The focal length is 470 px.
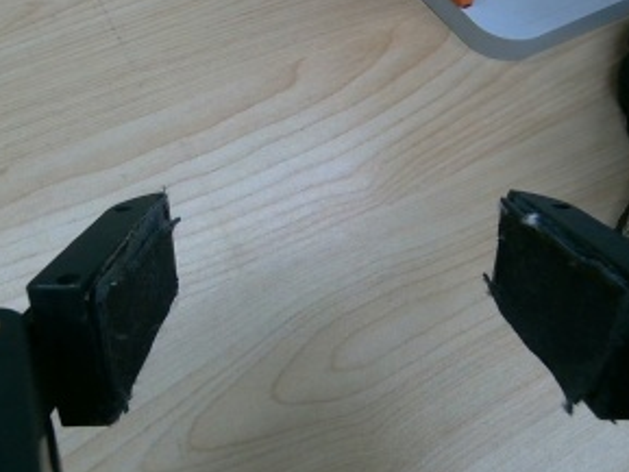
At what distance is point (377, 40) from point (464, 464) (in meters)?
0.186

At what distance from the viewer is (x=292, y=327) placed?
0.164m

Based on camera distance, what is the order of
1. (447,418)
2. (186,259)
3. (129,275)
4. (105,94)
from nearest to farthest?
(129,275), (447,418), (186,259), (105,94)

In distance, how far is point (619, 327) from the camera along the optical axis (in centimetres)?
7.3

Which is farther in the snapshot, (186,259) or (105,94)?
(105,94)

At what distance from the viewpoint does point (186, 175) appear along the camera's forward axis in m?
0.190

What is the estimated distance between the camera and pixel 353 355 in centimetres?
16.0

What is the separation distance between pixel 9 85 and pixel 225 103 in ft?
0.321

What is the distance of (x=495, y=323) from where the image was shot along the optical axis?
0.167 metres

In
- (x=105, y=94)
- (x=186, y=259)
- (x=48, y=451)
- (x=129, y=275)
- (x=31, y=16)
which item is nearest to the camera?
(x=48, y=451)

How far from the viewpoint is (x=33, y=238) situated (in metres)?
0.175

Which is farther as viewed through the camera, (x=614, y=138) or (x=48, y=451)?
(x=614, y=138)

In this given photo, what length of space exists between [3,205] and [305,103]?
130 millimetres

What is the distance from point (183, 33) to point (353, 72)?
8.5cm

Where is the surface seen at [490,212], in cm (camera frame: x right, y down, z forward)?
(7.0, -0.9, 18.8)

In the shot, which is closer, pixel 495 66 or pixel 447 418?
pixel 447 418

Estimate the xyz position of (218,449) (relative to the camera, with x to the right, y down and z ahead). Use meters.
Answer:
(-0.030, 0.066, 0.145)

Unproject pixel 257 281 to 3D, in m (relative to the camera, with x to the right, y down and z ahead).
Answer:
(-0.020, 0.017, 0.171)

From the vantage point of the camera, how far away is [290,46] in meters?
0.225

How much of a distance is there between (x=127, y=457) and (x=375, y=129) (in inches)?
6.07

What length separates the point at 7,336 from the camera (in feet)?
0.226

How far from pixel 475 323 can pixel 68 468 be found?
0.140 m

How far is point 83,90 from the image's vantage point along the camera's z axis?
0.208m
